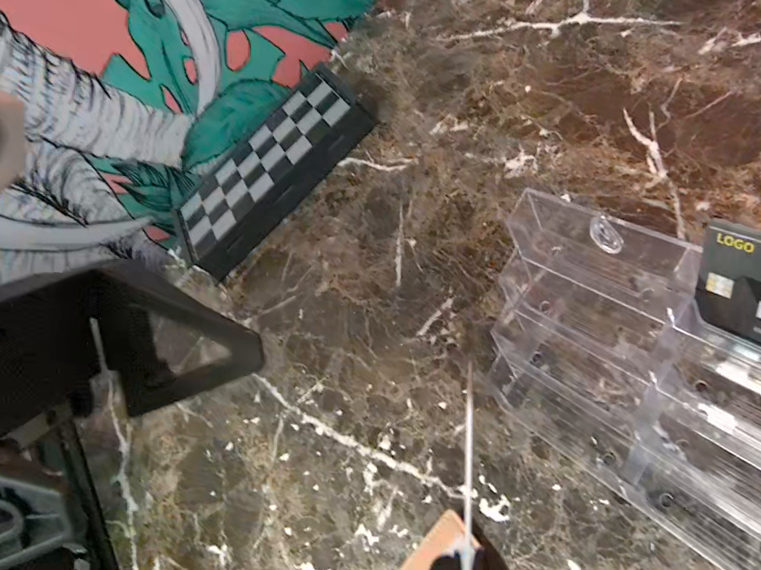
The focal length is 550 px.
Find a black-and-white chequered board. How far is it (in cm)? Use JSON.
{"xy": [278, 171], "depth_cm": 58.2}
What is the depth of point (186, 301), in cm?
23.4
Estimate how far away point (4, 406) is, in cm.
20.5
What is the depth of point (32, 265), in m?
0.645
